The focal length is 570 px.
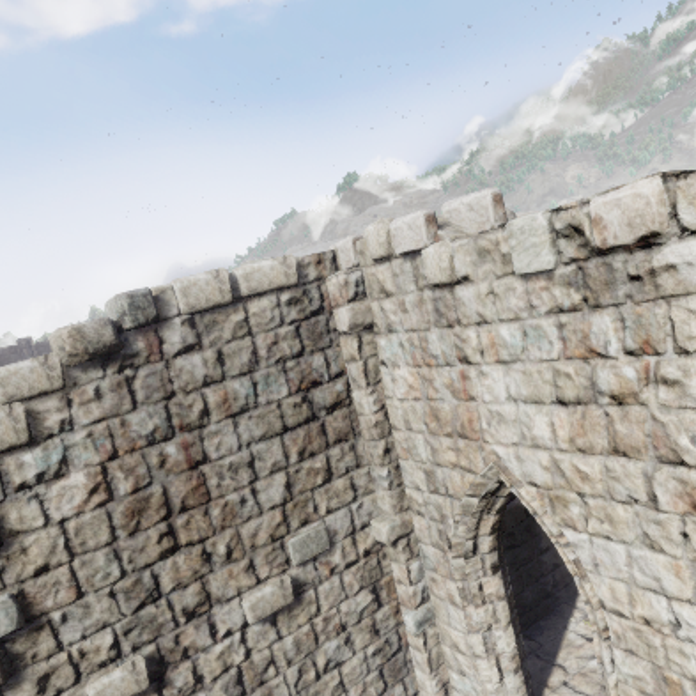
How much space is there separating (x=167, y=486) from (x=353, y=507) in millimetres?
2396

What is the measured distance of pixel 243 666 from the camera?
6.77m

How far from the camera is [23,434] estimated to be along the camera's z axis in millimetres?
5845

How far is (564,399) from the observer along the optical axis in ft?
15.8

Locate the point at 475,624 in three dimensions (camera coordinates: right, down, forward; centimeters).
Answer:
(164, 357, 684)

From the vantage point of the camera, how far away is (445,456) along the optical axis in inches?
257

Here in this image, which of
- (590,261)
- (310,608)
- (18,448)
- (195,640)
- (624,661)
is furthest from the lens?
(310,608)

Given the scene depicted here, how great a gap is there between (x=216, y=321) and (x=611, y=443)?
4.47m

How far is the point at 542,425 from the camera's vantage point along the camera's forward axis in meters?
5.09

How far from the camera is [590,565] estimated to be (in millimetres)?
5032

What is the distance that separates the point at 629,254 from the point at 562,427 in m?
1.65

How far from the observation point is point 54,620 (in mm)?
5889

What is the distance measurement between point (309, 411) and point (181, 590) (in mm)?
2516

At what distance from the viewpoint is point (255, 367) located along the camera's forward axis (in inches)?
274

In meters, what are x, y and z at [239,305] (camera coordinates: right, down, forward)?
(-1.22, -0.46, 6.91)

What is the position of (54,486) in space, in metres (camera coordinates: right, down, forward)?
(-2.89, 1.41, 5.95)

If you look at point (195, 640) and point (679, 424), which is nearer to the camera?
point (679, 424)

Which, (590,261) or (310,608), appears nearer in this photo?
(590,261)

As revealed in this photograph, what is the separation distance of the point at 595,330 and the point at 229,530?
4714 millimetres

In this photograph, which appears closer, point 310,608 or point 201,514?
point 201,514

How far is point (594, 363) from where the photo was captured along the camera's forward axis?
4482 mm

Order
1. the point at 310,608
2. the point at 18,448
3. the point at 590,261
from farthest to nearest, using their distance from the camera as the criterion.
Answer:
the point at 310,608 → the point at 18,448 → the point at 590,261

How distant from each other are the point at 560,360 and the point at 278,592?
4.53 m
